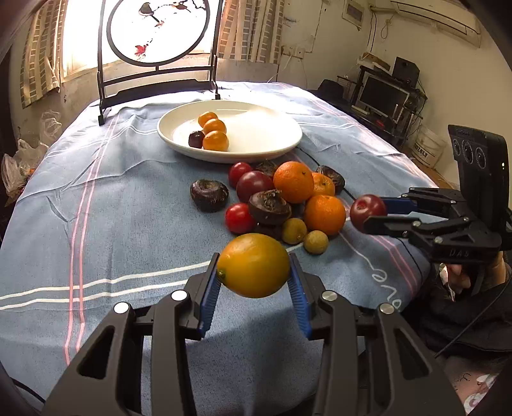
1. What are the camera-frame x, y, z coordinates of the yellow-orange lemon, in inches? The axes are x right, y down, z forward.
(0.0, 1.0, 3.7)
2. Taking the camera as the origin, where is the monitor? Express it as x, y, z in inches along x right, y down, z forward.
(40.9, -37.5, 44.9)
3. Estimate the camera-relative 3D coordinates of the plum. Units: inches. Axes: x right, y down, z forward.
(4.1, 0.0, 6.2)
